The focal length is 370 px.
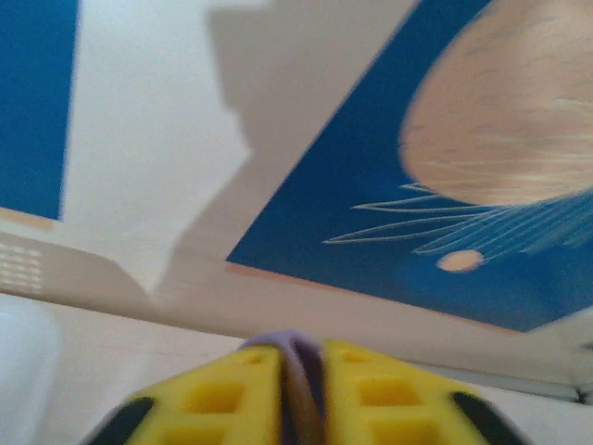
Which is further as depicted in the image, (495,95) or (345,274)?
(345,274)

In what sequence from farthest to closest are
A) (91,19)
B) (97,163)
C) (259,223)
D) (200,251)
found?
(200,251)
(259,223)
(97,163)
(91,19)

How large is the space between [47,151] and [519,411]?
0.71 meters

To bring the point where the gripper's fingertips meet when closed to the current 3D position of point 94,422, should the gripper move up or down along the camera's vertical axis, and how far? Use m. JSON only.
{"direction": "down", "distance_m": 0.134}

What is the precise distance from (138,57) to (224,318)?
290 mm

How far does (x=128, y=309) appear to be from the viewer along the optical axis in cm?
36.3

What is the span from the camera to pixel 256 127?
0.20m

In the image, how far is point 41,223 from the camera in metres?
0.26

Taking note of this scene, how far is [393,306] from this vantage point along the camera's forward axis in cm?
39.0

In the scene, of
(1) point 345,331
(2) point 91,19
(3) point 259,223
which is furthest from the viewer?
(1) point 345,331

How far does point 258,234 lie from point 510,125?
18.0 cm

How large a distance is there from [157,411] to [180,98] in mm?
161

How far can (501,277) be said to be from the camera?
1.156 ft

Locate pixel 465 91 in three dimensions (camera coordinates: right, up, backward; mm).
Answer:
(88, 68, -189)

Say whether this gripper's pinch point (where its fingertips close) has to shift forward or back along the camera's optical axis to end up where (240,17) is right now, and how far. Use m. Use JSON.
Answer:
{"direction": "forward", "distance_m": 0.062}

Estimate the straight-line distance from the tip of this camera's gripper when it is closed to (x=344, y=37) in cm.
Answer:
14.0

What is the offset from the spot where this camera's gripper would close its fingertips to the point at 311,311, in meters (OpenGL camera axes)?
(0.014, -0.061, -0.297)

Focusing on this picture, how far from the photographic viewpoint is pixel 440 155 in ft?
0.73

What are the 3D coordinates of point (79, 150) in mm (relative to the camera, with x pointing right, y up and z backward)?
(-126, 41, -209)

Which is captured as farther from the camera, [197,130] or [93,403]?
[93,403]

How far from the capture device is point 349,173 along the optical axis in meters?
0.23

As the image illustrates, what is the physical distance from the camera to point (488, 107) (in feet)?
0.65

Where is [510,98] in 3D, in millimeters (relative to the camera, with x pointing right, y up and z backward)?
(114, 66, -193)

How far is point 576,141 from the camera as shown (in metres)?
0.22

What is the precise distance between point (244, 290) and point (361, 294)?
0.12m

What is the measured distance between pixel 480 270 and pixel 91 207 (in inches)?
13.00

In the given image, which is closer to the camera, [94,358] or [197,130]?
[197,130]
